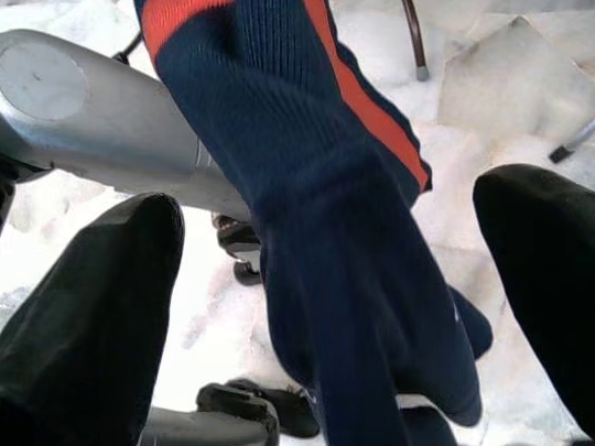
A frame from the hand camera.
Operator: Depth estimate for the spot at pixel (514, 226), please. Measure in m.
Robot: It's roughly 0.089 meters from the lens.
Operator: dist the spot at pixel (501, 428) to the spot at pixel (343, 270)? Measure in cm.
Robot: Roughly 79.3 centimeters in a straight line.
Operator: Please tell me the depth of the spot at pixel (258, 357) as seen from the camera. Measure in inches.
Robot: Estimated at 32.7 inches.
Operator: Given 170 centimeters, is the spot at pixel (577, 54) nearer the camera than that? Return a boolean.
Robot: True
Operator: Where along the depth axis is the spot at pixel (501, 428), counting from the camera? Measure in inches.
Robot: That's 28.5 inches.
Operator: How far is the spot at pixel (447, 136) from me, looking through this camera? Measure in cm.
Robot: Approximately 92.5 centimeters.
